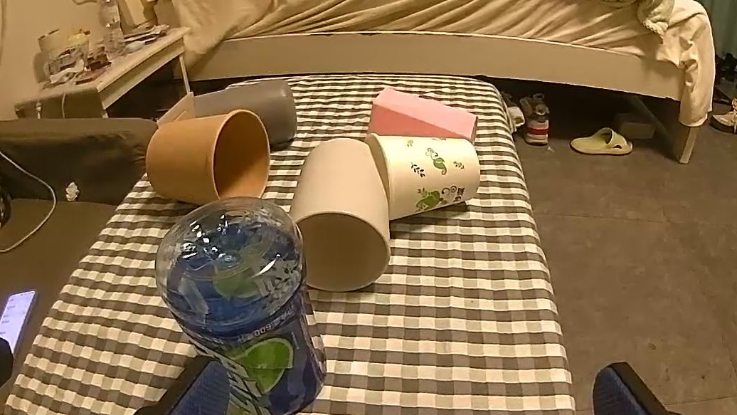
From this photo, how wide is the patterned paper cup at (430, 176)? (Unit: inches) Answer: roughly 2.3in
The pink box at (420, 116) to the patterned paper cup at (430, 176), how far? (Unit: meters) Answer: roughly 0.091m
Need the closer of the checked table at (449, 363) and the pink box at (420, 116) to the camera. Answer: the checked table
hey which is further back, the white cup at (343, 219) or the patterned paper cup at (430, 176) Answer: the patterned paper cup
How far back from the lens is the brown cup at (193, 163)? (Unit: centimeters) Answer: roughly 31.1cm
